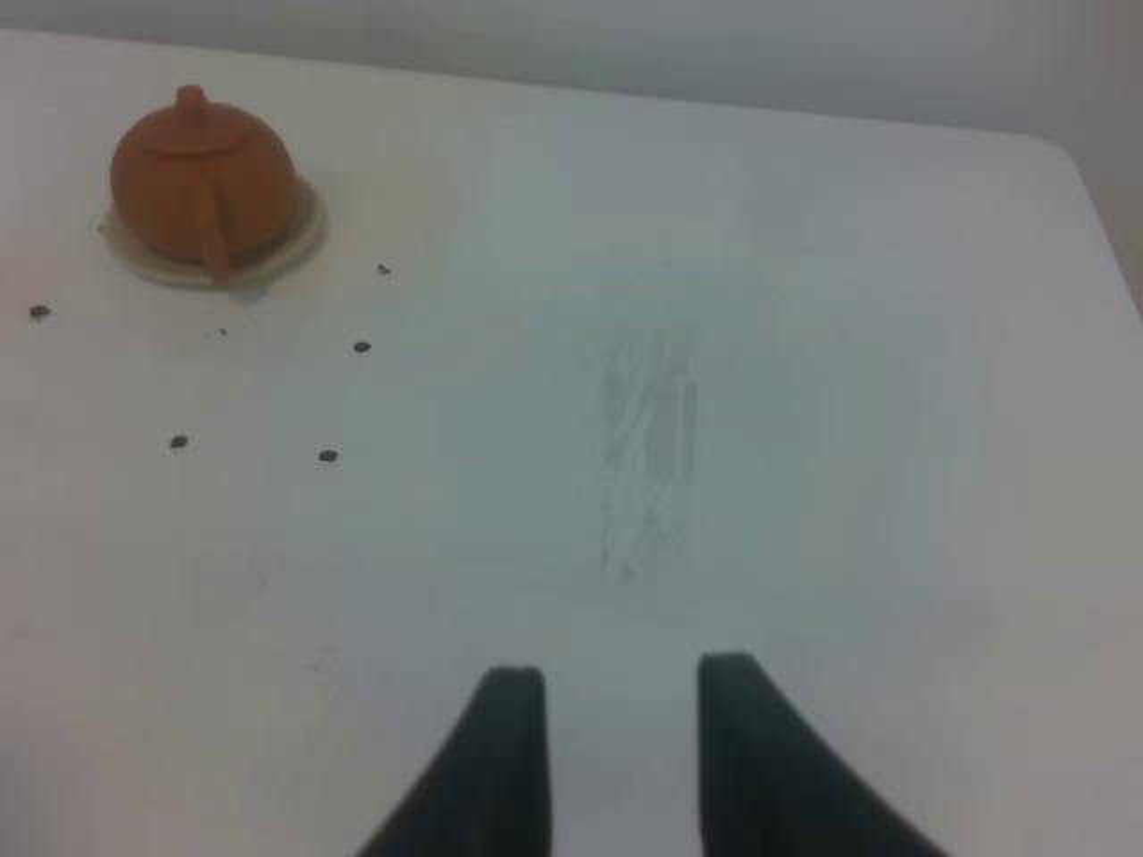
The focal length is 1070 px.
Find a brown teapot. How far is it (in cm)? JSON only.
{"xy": [204, 186], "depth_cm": 51.5}
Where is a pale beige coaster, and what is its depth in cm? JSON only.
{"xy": [308, 231], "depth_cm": 56.0}
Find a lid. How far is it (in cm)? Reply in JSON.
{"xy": [197, 125], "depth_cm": 52.4}
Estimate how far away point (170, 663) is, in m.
0.391
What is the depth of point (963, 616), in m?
0.425
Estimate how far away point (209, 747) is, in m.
0.108
